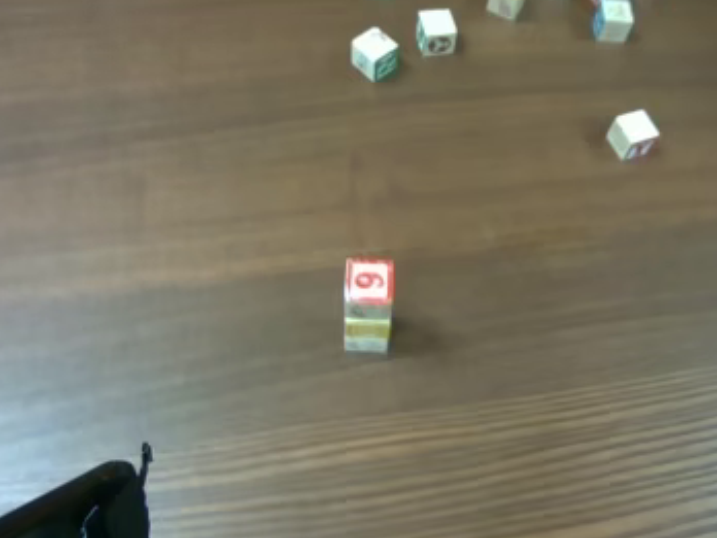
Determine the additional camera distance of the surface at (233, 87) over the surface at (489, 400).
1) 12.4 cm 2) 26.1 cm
1
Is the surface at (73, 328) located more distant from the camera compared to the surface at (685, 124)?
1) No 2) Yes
1
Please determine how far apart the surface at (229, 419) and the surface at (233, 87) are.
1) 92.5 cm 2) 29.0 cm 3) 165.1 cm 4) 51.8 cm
2
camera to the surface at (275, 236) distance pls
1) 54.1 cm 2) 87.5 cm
1
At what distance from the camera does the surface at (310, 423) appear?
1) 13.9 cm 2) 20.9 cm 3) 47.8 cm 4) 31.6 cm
3
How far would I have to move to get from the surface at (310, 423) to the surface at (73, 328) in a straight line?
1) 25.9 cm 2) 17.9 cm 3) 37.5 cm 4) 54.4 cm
2
